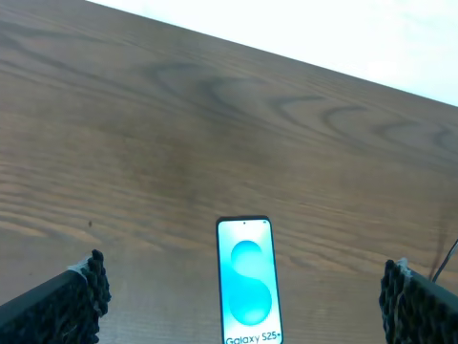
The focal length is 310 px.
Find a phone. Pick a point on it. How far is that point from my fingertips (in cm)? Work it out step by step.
Where the fingertips would meet: at (244, 282), depth ≈ 9.5 cm
Phone: at (250, 310), depth ≈ 38.0 cm
Ahead = object depth - fingertip depth = 38.0 - 9.5 = 28.5 cm
Right of the fingertips ≈ 0.4 cm
Down from the fingertips ≈ 13.5 cm
Total distance = √(ahead² + right² + down²) = √(28.5² + 0.4² + 13.5²) = 31.5 cm
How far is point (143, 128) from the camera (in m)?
0.425
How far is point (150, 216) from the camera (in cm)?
39.0
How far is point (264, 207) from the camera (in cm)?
43.8
